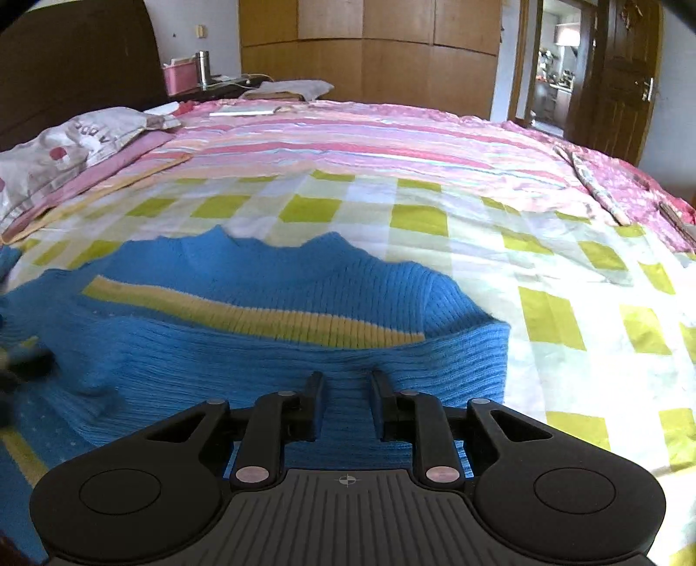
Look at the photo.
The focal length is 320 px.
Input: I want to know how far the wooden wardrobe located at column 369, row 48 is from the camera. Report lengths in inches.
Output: 61 in
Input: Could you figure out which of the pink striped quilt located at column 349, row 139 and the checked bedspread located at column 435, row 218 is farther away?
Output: the pink striped quilt
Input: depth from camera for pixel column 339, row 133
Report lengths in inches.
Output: 24 in
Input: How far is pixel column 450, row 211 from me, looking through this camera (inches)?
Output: 13 in
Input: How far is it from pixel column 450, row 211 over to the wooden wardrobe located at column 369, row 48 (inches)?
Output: 74 in
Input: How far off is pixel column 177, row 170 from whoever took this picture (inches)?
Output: 19 in
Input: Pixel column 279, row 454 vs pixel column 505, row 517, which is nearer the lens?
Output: pixel column 505, row 517
